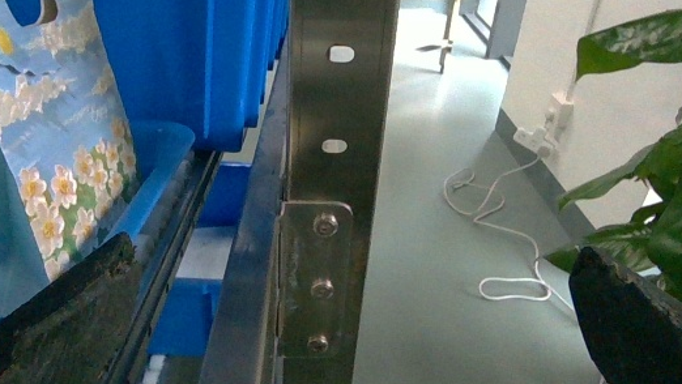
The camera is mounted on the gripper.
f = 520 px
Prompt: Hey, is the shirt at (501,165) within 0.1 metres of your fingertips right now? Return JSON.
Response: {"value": null}

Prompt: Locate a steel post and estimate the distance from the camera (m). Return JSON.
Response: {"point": [336, 124], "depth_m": 0.269}

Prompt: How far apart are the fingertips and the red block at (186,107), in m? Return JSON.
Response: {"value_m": null}

